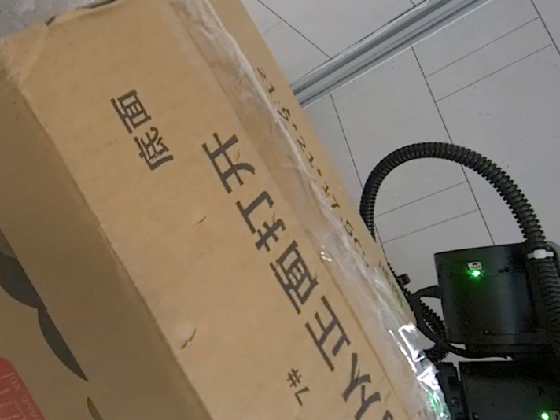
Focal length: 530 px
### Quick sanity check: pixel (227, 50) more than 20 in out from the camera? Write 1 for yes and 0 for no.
0

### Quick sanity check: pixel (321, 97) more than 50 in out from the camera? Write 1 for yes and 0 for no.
0

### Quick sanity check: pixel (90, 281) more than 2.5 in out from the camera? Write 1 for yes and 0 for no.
1

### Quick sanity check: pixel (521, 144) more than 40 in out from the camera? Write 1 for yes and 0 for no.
0

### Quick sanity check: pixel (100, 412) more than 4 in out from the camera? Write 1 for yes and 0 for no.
1

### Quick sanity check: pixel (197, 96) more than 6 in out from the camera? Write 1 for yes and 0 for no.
1

